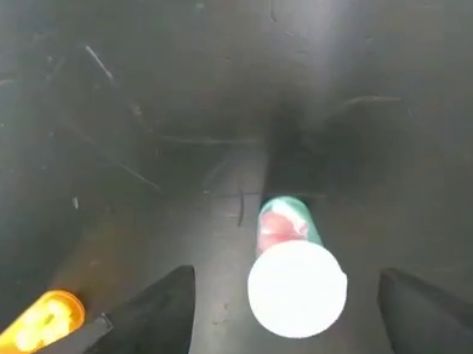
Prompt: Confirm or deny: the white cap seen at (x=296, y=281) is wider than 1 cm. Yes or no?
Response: Yes.

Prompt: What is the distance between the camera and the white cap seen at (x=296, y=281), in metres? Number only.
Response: 0.118

